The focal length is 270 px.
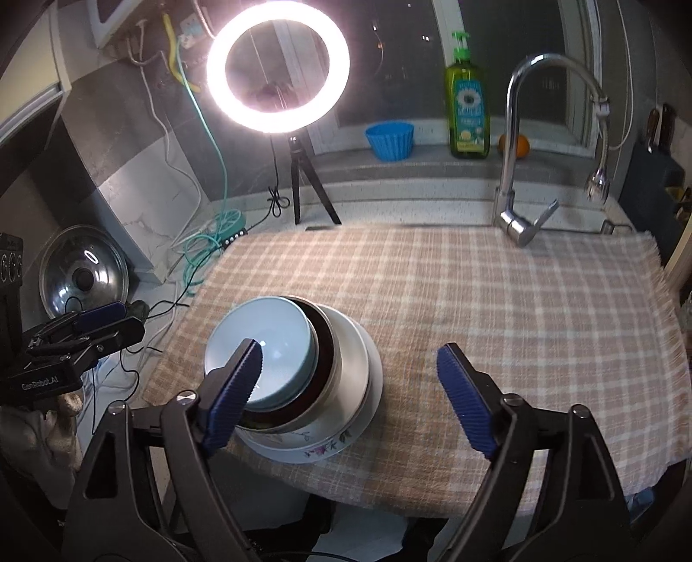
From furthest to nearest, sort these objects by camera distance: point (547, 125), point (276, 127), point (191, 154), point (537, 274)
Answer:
point (191, 154) → point (547, 125) → point (276, 127) → point (537, 274)

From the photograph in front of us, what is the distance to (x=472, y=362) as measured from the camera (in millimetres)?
282

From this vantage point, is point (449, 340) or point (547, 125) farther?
point (547, 125)

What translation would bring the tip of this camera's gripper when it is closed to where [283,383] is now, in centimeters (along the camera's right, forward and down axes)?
(-5.1, 6.0, 4.9)

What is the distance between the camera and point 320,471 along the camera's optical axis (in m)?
0.234

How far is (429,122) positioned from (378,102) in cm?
13.5

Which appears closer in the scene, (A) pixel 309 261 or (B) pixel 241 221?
(A) pixel 309 261

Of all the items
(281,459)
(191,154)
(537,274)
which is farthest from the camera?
(191,154)

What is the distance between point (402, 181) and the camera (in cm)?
56.4

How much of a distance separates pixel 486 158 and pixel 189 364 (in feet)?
2.329

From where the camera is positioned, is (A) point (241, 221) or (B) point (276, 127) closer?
(B) point (276, 127)

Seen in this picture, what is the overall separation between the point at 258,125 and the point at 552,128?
0.724 meters

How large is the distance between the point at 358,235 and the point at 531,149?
0.499 meters

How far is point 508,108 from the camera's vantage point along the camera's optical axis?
270 mm

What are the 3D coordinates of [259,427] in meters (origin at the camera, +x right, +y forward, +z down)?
(-0.073, 0.186, 0.128)

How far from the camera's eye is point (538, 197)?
475 mm

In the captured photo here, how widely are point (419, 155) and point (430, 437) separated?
0.553 meters

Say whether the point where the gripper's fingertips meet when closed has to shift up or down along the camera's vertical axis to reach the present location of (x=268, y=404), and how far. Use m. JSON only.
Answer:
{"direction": "down", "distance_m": 0.068}

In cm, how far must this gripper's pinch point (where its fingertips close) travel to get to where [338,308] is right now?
25.4

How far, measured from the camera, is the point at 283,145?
1.873ft

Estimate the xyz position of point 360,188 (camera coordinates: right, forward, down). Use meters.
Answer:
(0.029, 0.602, -0.199)

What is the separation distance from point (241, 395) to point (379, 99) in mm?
675

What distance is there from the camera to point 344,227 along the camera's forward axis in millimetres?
569

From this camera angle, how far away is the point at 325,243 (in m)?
0.493

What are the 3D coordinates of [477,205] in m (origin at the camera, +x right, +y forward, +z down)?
(0.285, 0.522, -0.148)

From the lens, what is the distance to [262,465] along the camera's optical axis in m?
0.247

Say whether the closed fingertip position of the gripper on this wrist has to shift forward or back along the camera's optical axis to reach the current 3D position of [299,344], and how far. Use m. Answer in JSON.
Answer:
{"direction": "forward", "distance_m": 0.082}
